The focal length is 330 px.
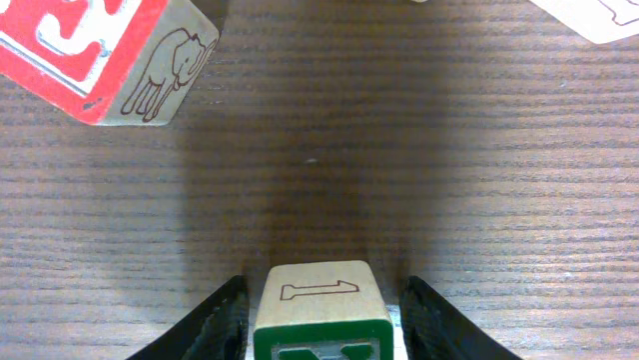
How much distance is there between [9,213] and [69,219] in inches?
0.64

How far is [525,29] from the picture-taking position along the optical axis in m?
0.09

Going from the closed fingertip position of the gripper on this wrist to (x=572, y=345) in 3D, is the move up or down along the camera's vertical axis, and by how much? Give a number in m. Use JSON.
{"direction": "down", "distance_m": 0.019}

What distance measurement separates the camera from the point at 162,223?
9.3 centimetres

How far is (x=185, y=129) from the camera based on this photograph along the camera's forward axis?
0.09 metres

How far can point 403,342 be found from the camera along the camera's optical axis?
3.20 inches

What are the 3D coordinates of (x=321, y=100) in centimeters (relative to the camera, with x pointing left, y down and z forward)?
(0.0, -2.2, 8.9)

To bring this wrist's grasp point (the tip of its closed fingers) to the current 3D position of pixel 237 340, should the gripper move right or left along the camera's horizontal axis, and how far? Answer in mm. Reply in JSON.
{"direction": "left", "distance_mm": 22}

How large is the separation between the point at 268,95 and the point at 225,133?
0.62 inches

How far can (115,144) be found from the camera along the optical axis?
89 millimetres

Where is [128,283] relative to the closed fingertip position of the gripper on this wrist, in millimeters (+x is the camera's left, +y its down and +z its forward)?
(57, -3, 0)

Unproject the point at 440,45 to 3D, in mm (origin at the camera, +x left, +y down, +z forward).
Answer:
(-32, -36, 87)

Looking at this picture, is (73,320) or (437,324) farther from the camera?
(73,320)

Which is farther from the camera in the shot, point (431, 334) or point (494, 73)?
point (494, 73)

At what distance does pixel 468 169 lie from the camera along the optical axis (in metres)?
0.09

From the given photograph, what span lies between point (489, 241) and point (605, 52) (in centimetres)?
6.1

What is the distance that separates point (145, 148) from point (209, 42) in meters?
0.03

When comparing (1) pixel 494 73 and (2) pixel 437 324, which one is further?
(1) pixel 494 73

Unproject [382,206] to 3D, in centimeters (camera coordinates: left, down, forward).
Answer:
(-1.8, 0.8, 9.4)

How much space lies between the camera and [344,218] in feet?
0.31

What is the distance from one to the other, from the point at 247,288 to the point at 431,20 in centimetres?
9.2

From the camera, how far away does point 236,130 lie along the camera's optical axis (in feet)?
0.29

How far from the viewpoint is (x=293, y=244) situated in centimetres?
9.5

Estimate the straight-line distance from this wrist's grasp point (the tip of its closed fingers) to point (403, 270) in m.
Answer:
0.03

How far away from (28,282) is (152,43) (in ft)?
0.28
